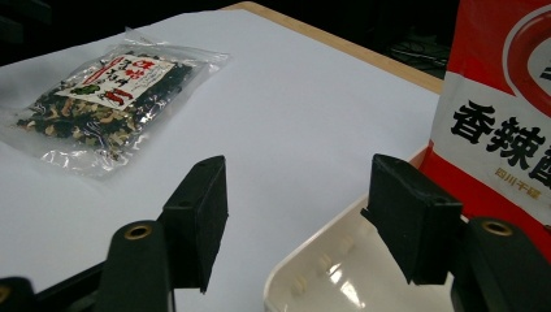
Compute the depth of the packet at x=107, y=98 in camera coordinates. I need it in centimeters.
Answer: approximately 34.4 centimeters
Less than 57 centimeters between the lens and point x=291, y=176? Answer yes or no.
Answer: yes
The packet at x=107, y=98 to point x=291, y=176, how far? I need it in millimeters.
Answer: approximately 247 millimeters
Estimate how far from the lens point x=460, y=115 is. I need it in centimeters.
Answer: approximately 20.2 centimeters
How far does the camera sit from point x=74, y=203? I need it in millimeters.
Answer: approximately 270 millimeters
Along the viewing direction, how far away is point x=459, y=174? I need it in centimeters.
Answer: approximately 21.0 centimeters
